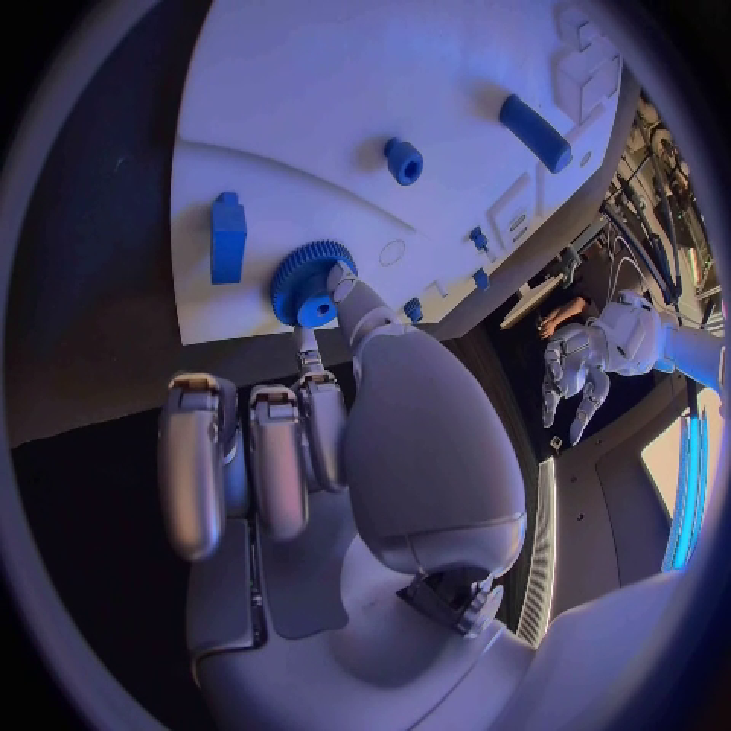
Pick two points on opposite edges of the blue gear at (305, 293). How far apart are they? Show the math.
Real size ≈ 5.5 cm
Edges: (291, 325), (330, 241)
Apparent size = √((330 − 291)² + (325 − 241)²) = 93 px
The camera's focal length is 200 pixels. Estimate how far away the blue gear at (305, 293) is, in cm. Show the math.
Depth = focal length × real size ÷ apparent size = 200 × 5.5 ÷ 93 = 11.8 cm
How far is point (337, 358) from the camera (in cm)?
28.4
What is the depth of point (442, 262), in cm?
19.5
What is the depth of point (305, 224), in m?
0.097
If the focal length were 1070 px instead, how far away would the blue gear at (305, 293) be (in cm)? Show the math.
Depth = focal length × real size ÷ apparent size = 1070 × 5.5 ÷ 93 = 63.3 cm
